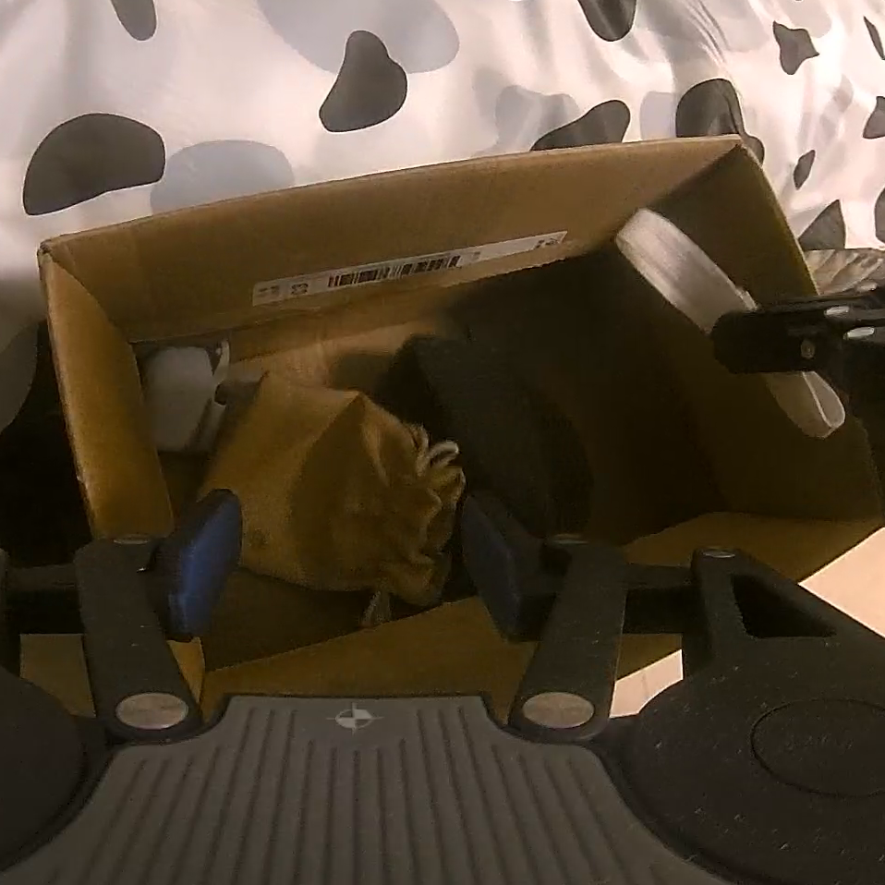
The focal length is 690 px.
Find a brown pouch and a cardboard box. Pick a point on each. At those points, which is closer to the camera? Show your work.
Brown pouch: at (350, 499), depth ≈ 29.8 cm
Cardboard box: at (314, 282), depth ≈ 24.8 cm
Comparison: 24.8 < 29.8
Answer: cardboard box
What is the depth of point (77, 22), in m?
0.209
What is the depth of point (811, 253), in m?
0.394
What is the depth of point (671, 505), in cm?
32.9
